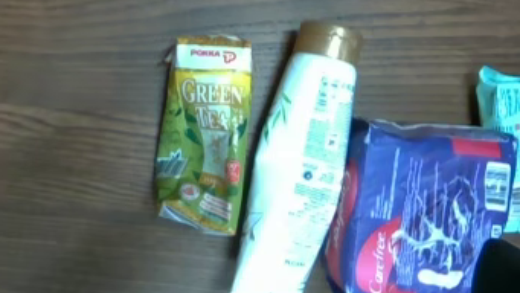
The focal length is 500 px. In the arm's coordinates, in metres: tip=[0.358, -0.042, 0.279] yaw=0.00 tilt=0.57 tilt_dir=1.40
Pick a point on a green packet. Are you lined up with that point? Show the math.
Green packet: at (200, 157)
Going straight down, the gripper lands at: (162, 177)
Offset right in the picture ≈ 0.026 m
Offset up in the picture ≈ 0.014 m
Picture right, in the arm's axes = (cos(yaw), sin(yaw)) = (cos(0.00), sin(0.00)) = (1.000, 0.000)
Picture up, in the arm's axes = (-sin(yaw), cos(yaw)) = (0.000, 1.000)
Move = offset right * picture right + offset up * picture up = 0.026 * (1.000, 0.000) + 0.014 * (0.000, 1.000) = (0.026, 0.014) m
Goal = tip + move = (0.358, -0.042) + (0.026, 0.014) = (0.384, -0.028) m
Distance to move = sqrt(0.026^2 + 0.014^2) = 0.030 m
Lined up (within 0.02 m)? 0.030 >= 0.02, so no
